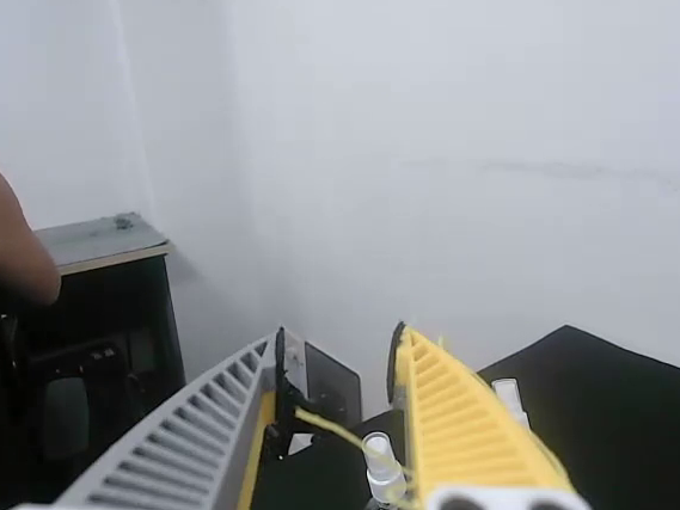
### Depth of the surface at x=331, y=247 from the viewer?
1.25 m

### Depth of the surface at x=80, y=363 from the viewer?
1.24 m

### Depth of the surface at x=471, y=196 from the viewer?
0.89 m

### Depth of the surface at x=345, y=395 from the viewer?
1.36 m

